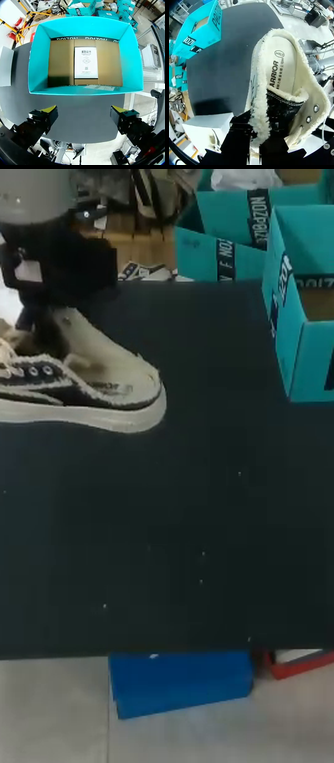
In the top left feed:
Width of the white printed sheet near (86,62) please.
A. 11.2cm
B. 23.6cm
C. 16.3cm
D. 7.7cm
A.
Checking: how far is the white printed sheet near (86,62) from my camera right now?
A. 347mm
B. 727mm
A.
